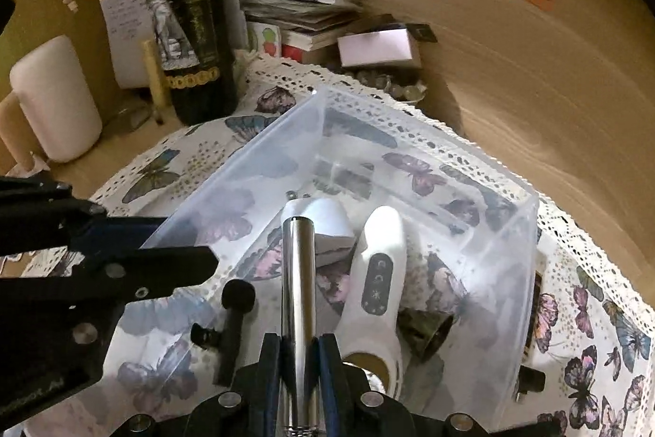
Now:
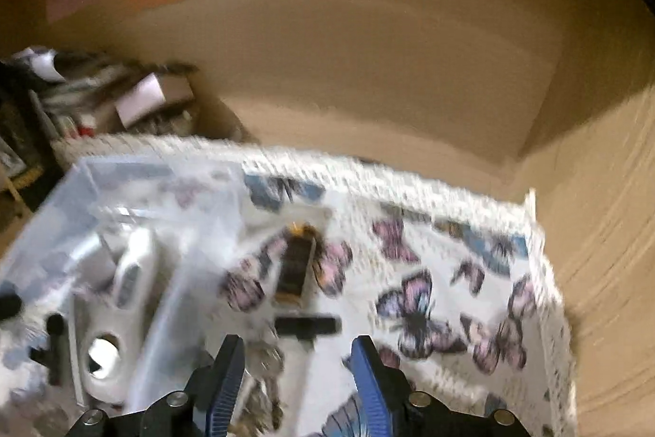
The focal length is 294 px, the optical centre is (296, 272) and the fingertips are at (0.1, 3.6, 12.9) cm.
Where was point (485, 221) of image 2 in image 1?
[632, 315]
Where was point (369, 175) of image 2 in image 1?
[574, 234]
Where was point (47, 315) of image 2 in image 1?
[226, 279]
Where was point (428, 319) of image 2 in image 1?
[588, 394]
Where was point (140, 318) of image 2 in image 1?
[397, 335]
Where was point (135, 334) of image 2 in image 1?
[399, 359]
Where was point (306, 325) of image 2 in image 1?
[528, 378]
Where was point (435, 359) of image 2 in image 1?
[583, 431]
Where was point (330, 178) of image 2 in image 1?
[546, 222]
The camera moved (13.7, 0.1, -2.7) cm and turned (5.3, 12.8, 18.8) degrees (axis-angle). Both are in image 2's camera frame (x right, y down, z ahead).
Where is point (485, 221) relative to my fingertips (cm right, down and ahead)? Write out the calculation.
Match in image 1: (632, 315)
Lens distortion: too large to triangulate
Estimated depth: about 26.8 cm
Right of the camera: about 20.7 cm
Down from the camera: about -5.6 cm
Offset = (right, down, depth) - fingertips = (20.7, -5.6, 26.8) - (0.1, 3.6, 12.9) = (20.6, -9.2, 13.9) cm
If I closed now, would that point be between the fingertips? no
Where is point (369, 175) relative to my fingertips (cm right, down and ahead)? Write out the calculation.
Match in image 1: (574, 234)
Lens distortion: too large to triangulate
Estimated depth: about 28.5 cm
Right of the camera: about 7.6 cm
Down from the camera: about -10.0 cm
Offset = (right, down, depth) - fingertips = (7.6, -10.0, 28.5) - (0.1, 3.6, 12.9) = (7.5, -13.6, 15.6) cm
If I closed now, would that point be between the fingertips? no
